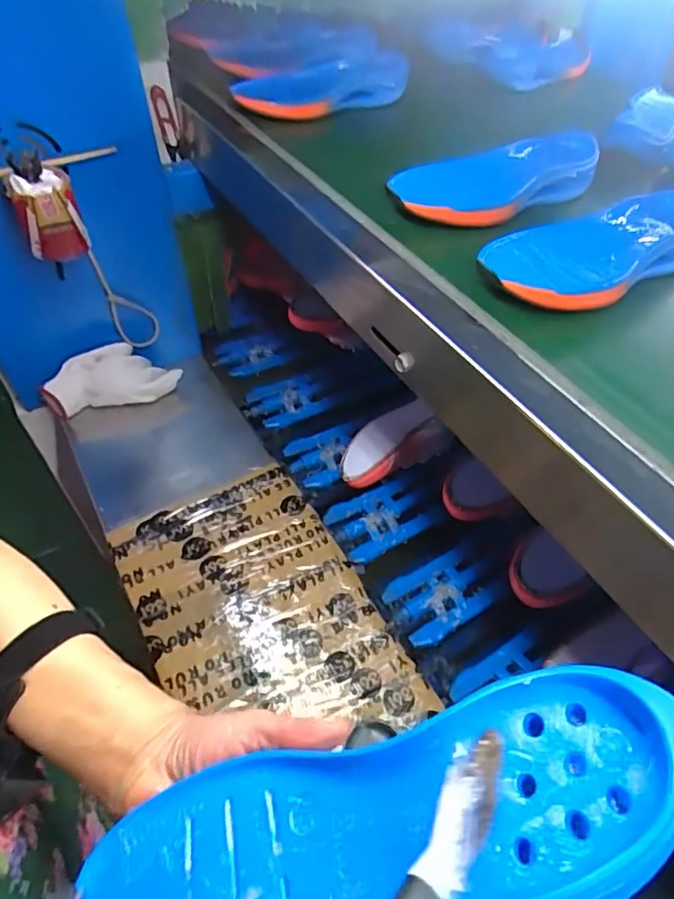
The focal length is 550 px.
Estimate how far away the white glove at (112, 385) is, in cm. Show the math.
Opposite edges: (42, 395), (181, 369)
Actual size ≈ 21.3 cm
Size in pixels = √((181 − 42)² + (395 − 369)²) = 141 px
Depth = focal length × actual size ÷ size in pixels = 550 × 21.3 ÷ 141 = 83.1 cm
